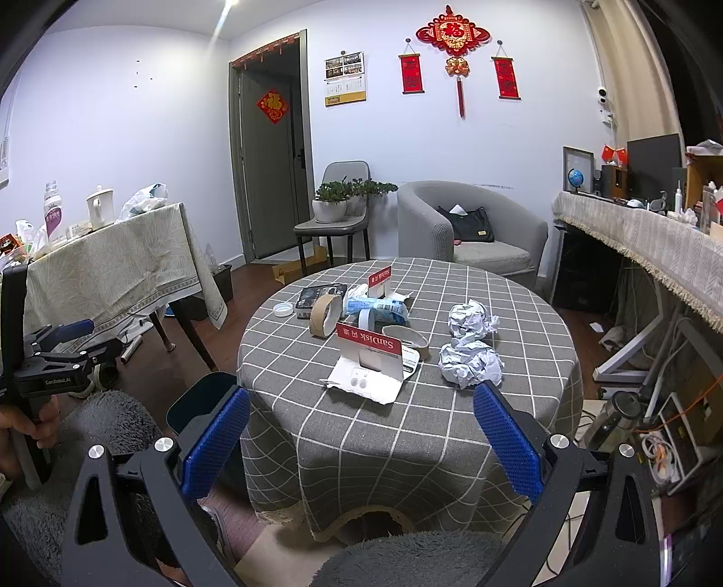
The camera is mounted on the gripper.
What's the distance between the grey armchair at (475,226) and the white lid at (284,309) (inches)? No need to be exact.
~53 in
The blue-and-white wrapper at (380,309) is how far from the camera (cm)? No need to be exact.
~34 cm
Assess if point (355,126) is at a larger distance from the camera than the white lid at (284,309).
Yep
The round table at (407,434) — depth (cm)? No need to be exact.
~21 cm
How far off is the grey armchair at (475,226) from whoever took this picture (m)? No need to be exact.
~1.43 m
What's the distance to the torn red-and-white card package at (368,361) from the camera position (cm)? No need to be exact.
~28 cm
